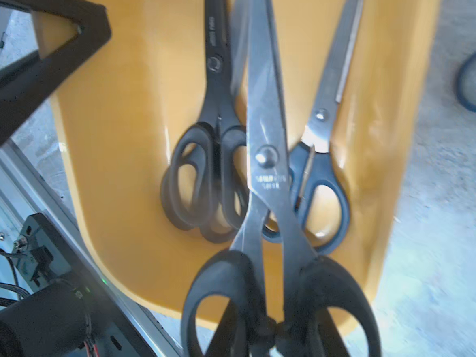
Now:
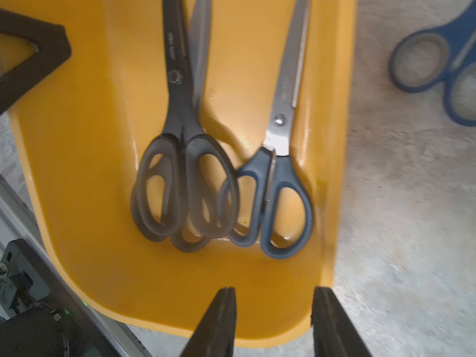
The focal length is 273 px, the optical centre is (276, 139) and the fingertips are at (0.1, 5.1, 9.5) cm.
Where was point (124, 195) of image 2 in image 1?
[154, 181]
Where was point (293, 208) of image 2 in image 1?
[327, 206]
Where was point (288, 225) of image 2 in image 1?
[321, 224]
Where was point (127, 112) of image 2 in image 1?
[161, 97]
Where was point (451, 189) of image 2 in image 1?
out of view
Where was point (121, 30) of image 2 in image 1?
[159, 11]
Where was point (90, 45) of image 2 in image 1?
[128, 26]
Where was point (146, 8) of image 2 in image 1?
out of view
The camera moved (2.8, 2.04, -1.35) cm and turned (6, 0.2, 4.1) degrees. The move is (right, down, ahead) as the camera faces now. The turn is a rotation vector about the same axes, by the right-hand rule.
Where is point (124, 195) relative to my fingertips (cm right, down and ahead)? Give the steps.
Same point in image 1: (154, 181)
Lens distortion: small
Without the rotation = (154, 181) rotated by (-6, -0.2, -4.1) degrees = (154, 220)
Disparity in x = 154 − 124 = 30 px
Pixels from centre = 154 − 276 = -122 px
Depth = (focal length × move right − pixels from centre × move ahead) ÷ disparity = (273 × 2.8 − (-122) × (-1.35)) ÷ 30 = (764.4 − 164.7) ÷ 30 = 599.7 ÷ 30 = 20.0 cm
Right of the camera ≈ -11.1 cm
Down from the camera ≈ 3.8 cm
From the fingertips = (right, down, depth) − fingertips = (-11.1, 3.8, 20.0) − (0.1, 5.1, 9.5) = (-11.2, -1.3, 10.5) cm
If I closed now, would that point be between the fingertips? no
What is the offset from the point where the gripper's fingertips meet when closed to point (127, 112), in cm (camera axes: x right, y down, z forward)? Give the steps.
Same point in image 1: (161, 97)
Lens distortion: small
Without the rotation = (161, 97) rotated by (-6, -0.2, -4.1) degrees = (159, 134)
Disparity in x = 159 − 127 = 32 px
Pixels from centre = 159 − 276 = -117 px
Depth = (focal length × move right − pixels from centre × move ahead) ÷ disparity = (273 × 2.8 − (-117) × (-1.35)) ÷ 32 = (764.4 − 157.95) ÷ 32 = 606.45 ÷ 32 = 19.0 cm
Right of the camera = (x − centre x) × depth ÷ focal length = (127 − 276) × 19.0 ÷ 273 = -10.4 cm
Down from the camera = (y − centre y) × depth ÷ focal length = (112 − 139) × 19.0 ÷ 273 = -1.9 cm
From the fingertips = (right, down, depth) − fingertips = (-10.4, -1.9, 19.0) − (0.1, 5.1, 9.5) = (-10.5, -7.0, 9.5) cm
If I closed now, would that point be between the fingertips? no
